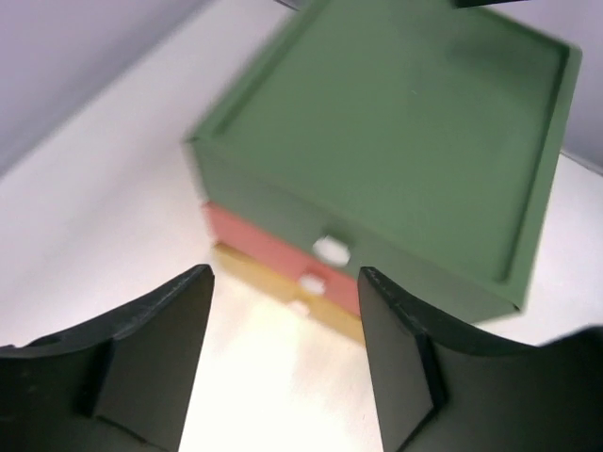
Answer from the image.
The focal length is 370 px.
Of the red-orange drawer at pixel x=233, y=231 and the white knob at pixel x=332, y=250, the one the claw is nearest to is the white knob.
